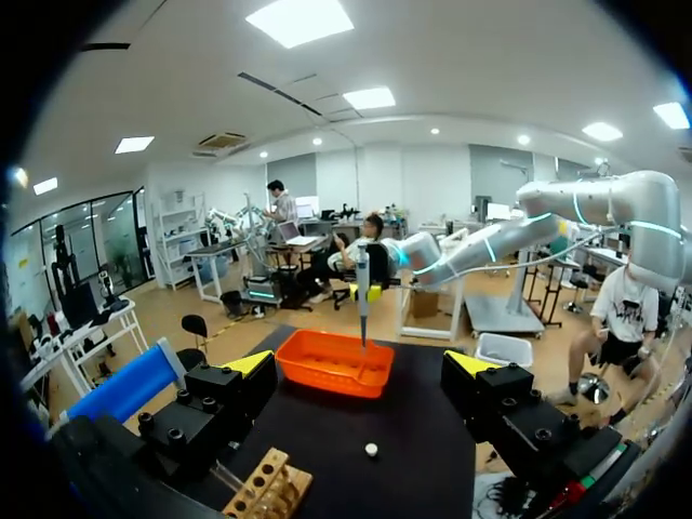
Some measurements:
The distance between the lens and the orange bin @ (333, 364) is 64 centimetres.
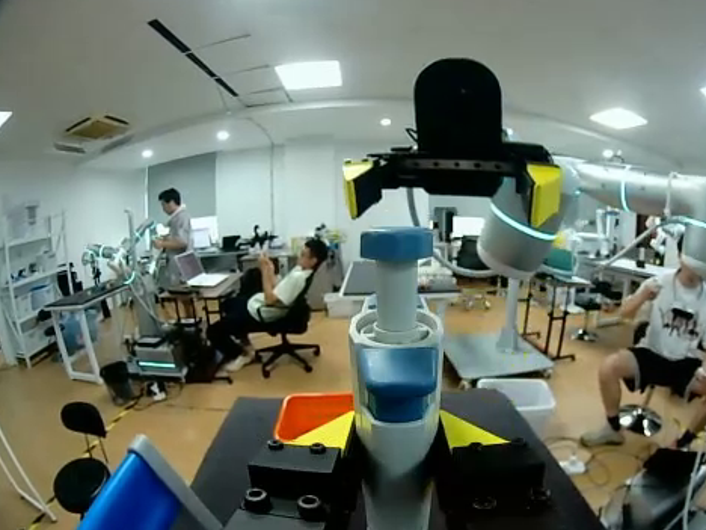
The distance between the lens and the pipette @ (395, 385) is 7 centimetres.
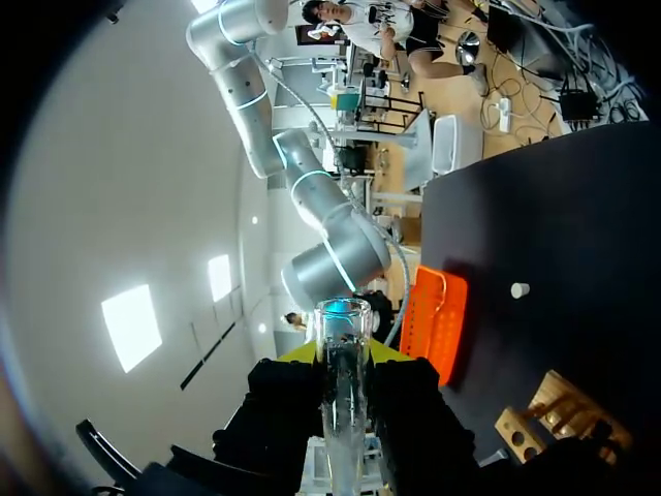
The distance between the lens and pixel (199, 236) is 234 centimetres.
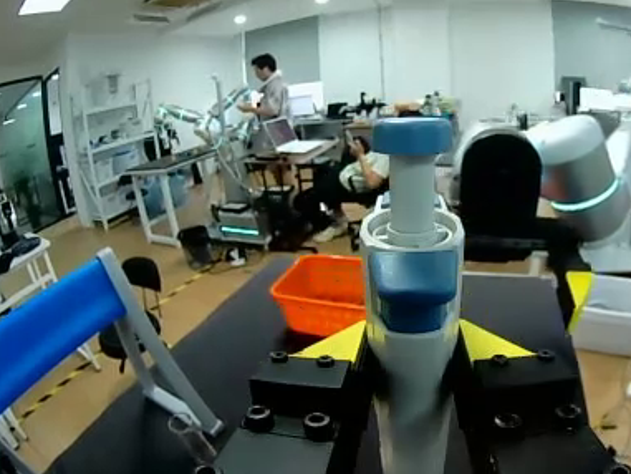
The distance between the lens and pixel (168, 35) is 459 centimetres.
